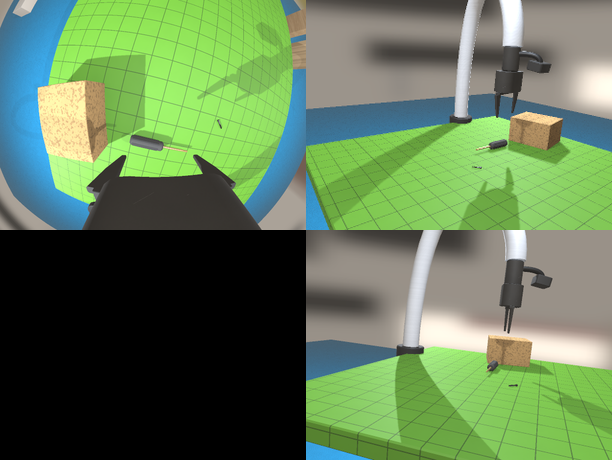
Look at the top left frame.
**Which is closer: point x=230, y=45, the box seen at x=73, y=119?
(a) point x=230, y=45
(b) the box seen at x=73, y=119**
(b)

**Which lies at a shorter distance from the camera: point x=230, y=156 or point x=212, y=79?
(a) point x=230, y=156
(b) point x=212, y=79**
(b)

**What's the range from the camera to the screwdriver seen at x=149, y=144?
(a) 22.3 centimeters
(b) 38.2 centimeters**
(a)

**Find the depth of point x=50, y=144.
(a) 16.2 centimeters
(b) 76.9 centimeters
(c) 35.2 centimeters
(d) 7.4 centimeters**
(a)

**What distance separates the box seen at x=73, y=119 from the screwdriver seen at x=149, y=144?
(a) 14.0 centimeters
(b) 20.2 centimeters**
(a)

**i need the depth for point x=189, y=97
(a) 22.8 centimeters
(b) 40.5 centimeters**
(a)

